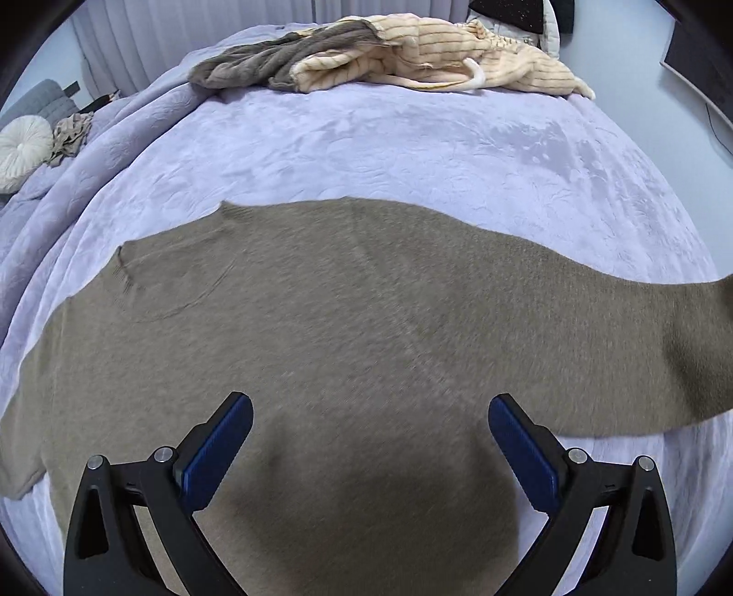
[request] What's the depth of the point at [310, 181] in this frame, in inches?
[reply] It's roughly 9.6 inches from the lens.
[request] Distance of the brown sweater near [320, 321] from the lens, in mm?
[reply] Its depth is about 186 millimeters.
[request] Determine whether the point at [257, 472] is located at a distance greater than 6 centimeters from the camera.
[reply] Yes
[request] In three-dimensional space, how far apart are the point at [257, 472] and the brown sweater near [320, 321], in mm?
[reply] Roughly 107 millimeters.
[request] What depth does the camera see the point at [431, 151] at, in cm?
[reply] I'd estimate 26.5 centimeters.
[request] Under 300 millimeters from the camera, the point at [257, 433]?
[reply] Yes
